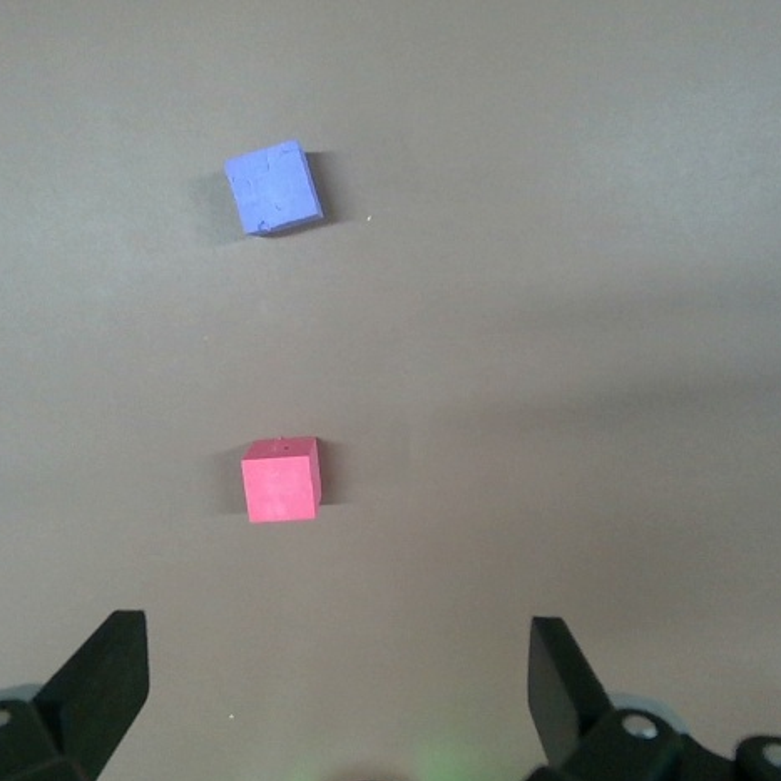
- From the camera's perspective, should a hand pushing the red-pink cube at (x=283, y=482) sideways toward the gripper start on its left or right side?
[1] left
[2] right
- [1] left
- To approach the purple cube at (x=276, y=188) from its side facing away from the gripper, should you come in from the right or left, in the camera's view?
[1] right
[2] left
- [2] left
